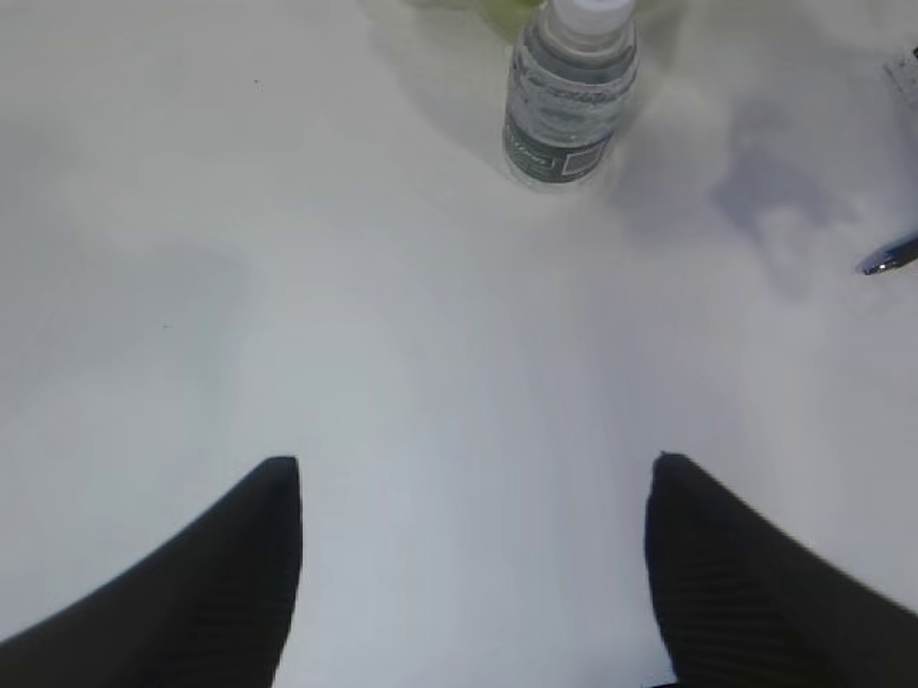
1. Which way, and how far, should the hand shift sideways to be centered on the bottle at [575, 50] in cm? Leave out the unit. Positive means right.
4.3
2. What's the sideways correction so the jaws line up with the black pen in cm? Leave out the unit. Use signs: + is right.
24.5
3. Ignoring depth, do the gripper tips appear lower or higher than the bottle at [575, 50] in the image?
lower
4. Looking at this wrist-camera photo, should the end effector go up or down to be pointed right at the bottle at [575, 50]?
up
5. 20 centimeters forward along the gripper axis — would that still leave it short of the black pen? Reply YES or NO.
YES
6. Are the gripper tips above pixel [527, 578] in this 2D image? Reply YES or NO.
YES
